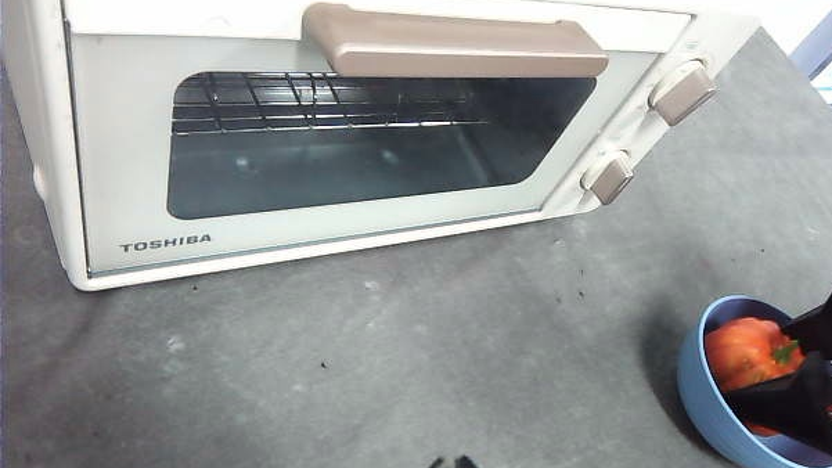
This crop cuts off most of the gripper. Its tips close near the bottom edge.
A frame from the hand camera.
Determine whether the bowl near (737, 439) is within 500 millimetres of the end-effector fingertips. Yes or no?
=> Yes.
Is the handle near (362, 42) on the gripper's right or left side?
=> Left.
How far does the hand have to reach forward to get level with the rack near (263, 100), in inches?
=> 12.4 inches.
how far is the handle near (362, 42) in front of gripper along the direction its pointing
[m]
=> 0.128 metres.
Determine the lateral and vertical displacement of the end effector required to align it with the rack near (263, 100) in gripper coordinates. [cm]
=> Left: 12.1 centimetres, then up: 6.6 centimetres.
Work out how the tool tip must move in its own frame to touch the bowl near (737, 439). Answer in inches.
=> Right: 7.3 inches, then down: 5.6 inches, then forward: 9.6 inches.
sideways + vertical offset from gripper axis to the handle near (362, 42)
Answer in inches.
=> Left: 1.3 inches, then up: 3.4 inches.
